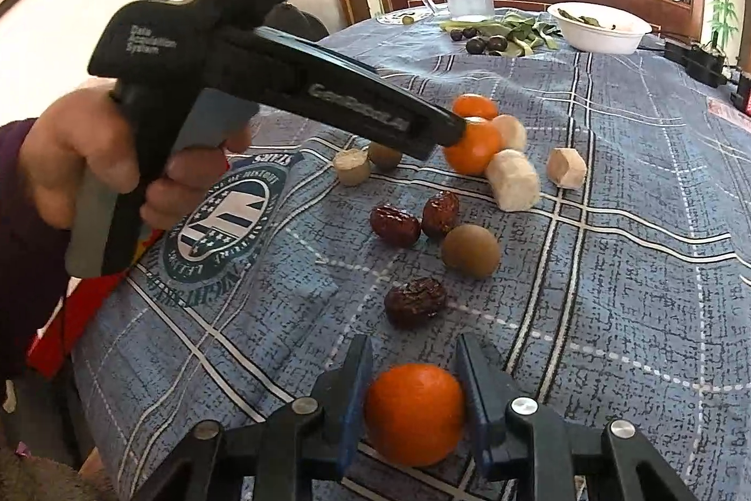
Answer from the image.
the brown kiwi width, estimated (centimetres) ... 2.6
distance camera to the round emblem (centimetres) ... 20.9
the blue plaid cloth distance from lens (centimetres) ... 13.5
